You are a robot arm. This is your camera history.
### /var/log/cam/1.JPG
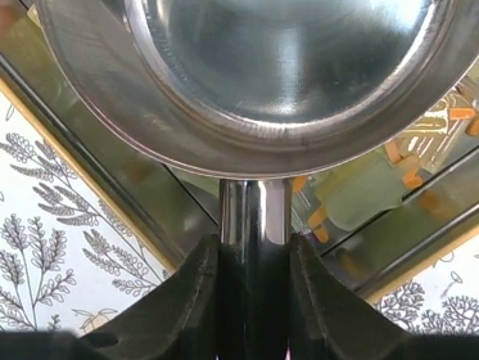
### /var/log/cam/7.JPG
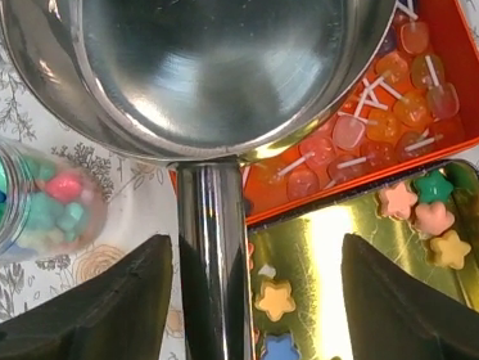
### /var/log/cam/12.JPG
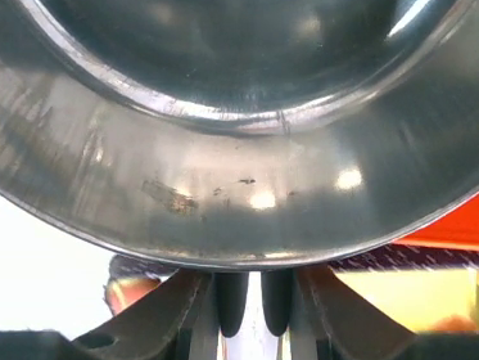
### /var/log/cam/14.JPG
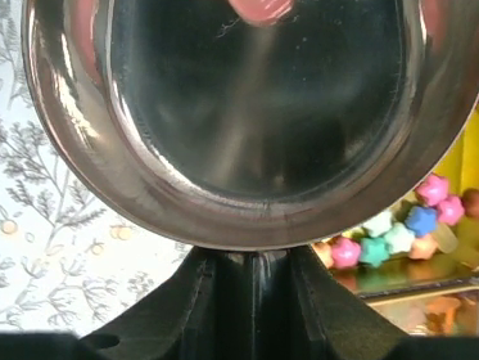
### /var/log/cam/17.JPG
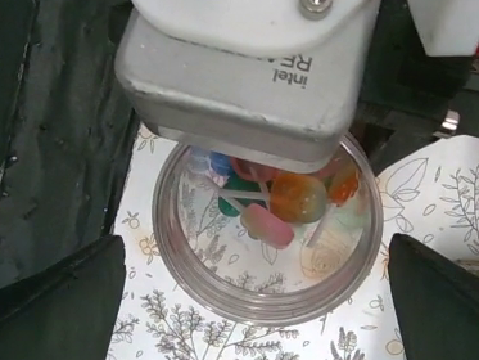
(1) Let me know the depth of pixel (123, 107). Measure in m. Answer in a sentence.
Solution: Pixel (123, 107) appears at a camera distance of 0.267 meters.
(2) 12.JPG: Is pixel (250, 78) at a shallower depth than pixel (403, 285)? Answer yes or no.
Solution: Yes.
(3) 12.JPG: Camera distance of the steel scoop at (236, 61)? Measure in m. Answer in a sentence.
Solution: The distance between the camera and the steel scoop at (236, 61) comes out to 0.109 meters.
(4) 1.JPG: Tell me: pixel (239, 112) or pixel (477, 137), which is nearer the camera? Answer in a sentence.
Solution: Between pixel (239, 112) and pixel (477, 137), the lens is nearest to pixel (239, 112).
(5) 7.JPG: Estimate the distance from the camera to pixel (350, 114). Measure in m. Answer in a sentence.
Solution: Relative to the camera, pixel (350, 114) sits at a depth of 0.324 meters.
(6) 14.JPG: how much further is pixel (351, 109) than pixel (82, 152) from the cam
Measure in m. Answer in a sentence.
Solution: The range offset of pixel (351, 109) beyond pixel (82, 152) is 0.022 meters.
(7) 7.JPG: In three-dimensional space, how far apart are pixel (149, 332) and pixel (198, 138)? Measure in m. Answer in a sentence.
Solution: From pixel (149, 332) to pixel (198, 138) it is 0.059 meters.
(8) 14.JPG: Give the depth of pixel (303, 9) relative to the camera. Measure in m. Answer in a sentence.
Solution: Seen from the camera, pixel (303, 9) lies at a depth of 0.156 meters.
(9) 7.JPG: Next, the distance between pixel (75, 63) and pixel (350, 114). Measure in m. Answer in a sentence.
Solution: distance from pixel (75, 63) to pixel (350, 114) is roughly 0.208 meters
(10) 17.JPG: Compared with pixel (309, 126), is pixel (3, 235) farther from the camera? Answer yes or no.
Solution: Yes.
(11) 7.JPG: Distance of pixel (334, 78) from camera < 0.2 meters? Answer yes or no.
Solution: Yes.
